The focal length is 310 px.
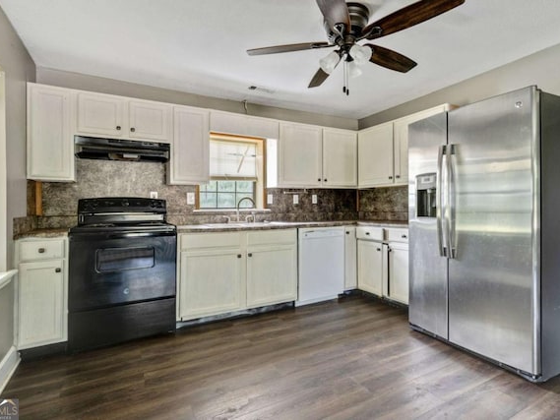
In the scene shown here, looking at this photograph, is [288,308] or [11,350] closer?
[11,350]

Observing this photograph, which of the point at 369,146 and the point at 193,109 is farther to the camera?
the point at 369,146

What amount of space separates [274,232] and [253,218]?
62 cm

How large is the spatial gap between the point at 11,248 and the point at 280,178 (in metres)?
2.55

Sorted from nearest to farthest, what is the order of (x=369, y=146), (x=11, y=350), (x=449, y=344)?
(x=11, y=350) → (x=449, y=344) → (x=369, y=146)

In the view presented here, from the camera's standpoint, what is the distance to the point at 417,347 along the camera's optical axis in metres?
2.47

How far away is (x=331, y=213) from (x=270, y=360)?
2556mm

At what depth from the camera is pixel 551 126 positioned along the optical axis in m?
2.03

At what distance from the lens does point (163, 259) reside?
2654 mm

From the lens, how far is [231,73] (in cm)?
299

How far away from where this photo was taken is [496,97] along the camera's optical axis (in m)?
2.16

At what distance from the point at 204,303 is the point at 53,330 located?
3.83ft

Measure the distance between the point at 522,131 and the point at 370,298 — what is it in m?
2.38

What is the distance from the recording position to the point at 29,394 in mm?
1788

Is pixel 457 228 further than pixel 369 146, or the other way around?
pixel 369 146

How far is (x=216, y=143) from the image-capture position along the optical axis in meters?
3.60

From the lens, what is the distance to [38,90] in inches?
98.0

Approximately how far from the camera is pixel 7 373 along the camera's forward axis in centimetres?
196

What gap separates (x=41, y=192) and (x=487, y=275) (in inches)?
148

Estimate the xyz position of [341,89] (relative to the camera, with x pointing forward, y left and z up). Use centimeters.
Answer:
(344, -68, 135)

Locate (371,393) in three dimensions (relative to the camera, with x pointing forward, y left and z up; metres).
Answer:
(1.86, -0.55, -1.11)

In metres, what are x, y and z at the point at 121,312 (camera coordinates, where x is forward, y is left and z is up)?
(2.47, 1.31, -0.84)

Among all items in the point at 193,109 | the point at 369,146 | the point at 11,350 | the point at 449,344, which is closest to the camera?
the point at 11,350
